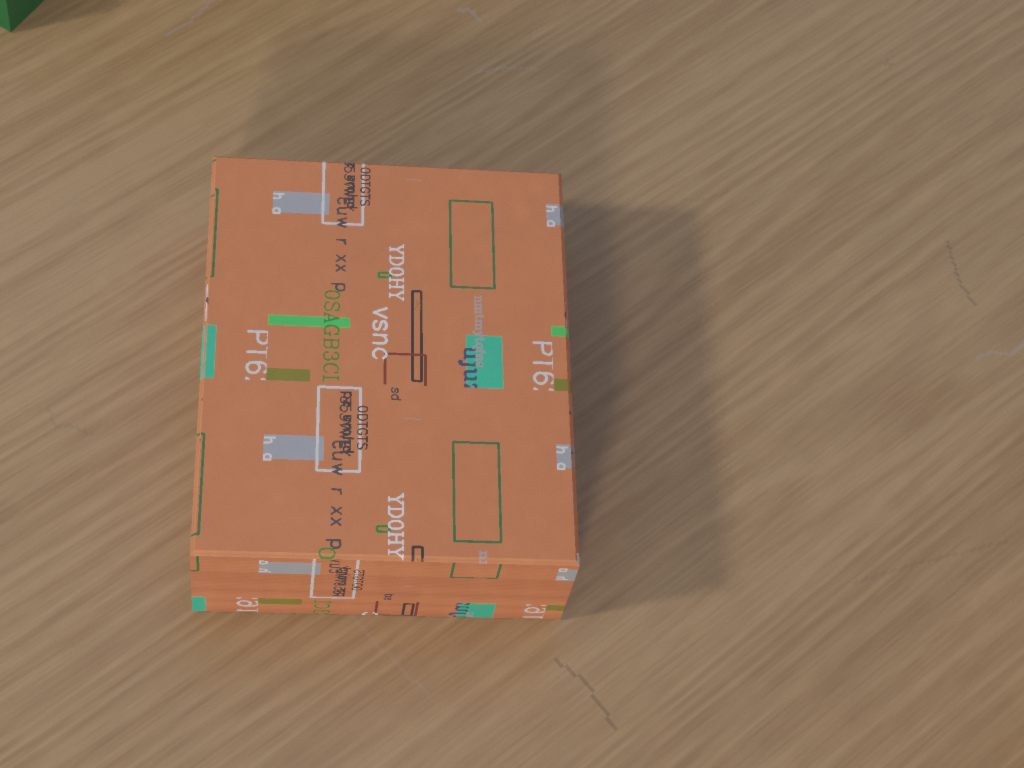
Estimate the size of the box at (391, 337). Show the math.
Real size ≈ 9.0 cm
Endpoints: (382, 614), (398, 165)
Apparent size = √((398 − 382)² + (614 − 165)²) = 449 px
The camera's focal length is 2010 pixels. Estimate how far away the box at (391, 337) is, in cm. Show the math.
Depth = focal length × real size ÷ apparent size = 2010 × 9.0 ÷ 449 = 40.3 cm
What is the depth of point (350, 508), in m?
0.364
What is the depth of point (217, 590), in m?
0.370
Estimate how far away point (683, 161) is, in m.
0.445
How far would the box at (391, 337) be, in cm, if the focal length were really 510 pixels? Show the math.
Depth = focal length × real size ÷ apparent size = 510 × 9.0 ÷ 449 = 10.2 cm
